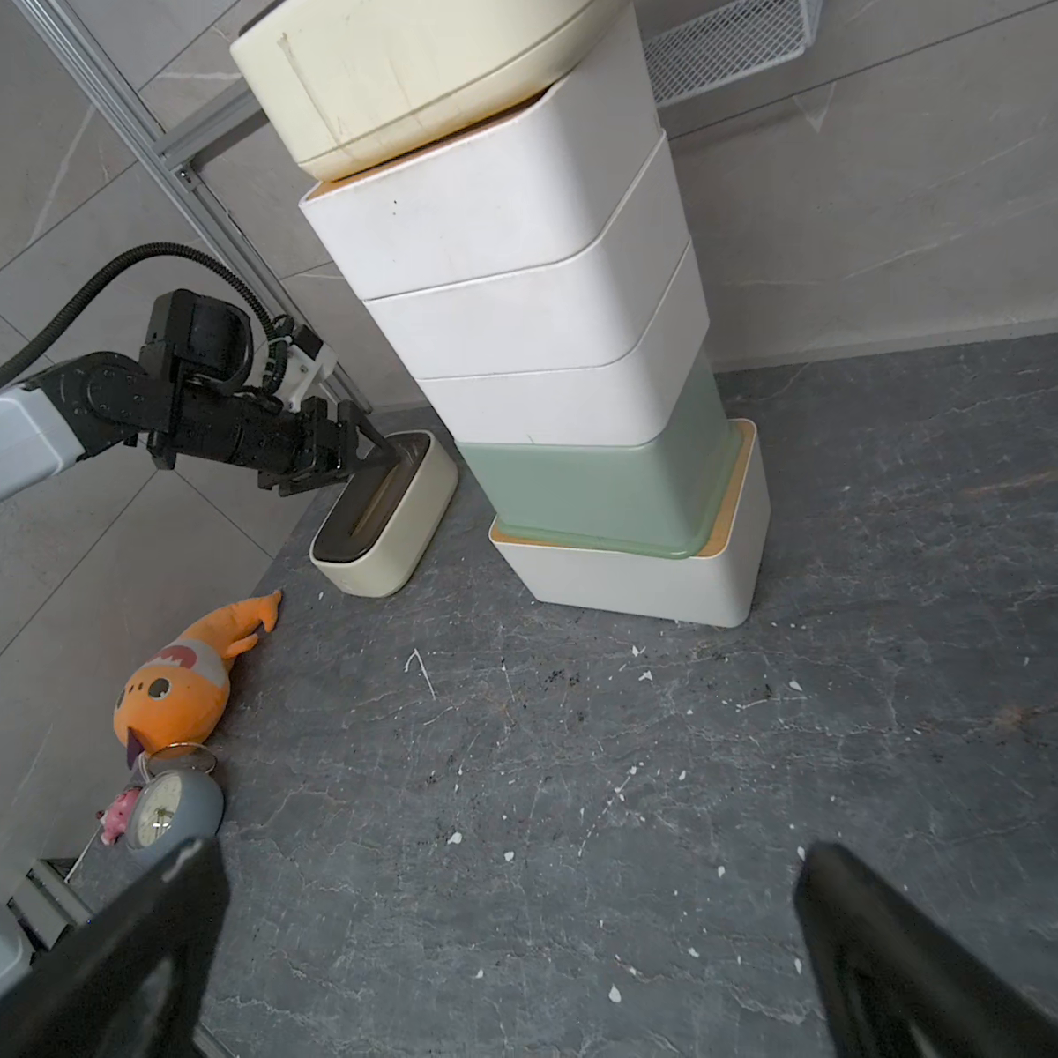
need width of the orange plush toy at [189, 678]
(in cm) ~9.1 cm
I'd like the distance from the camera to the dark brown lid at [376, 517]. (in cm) ~66.8 cm
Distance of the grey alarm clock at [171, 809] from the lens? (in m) ~0.572 m
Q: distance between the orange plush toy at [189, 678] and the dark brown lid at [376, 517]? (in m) ~0.259 m
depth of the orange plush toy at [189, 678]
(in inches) ~25.6 in
